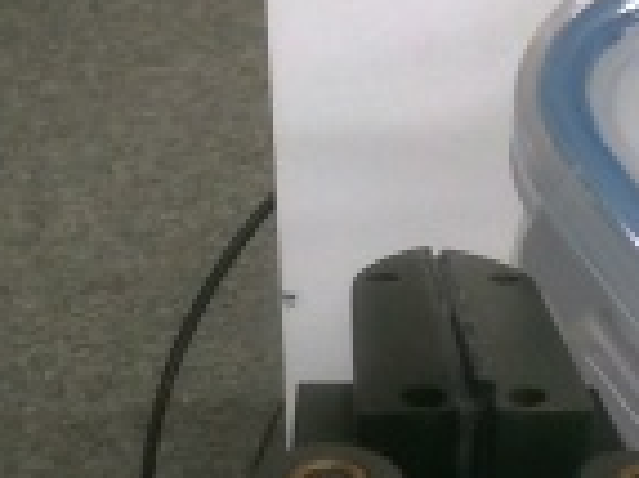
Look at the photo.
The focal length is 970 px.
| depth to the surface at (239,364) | 84.1 centimeters. |
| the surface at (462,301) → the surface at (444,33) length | 9.3 centimeters. |
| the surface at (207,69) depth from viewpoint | 104.2 centimeters. |
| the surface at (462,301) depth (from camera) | 10.8 centimeters. |
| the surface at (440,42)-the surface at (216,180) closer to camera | The surface at (440,42). |
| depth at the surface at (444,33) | 18.9 centimeters. |
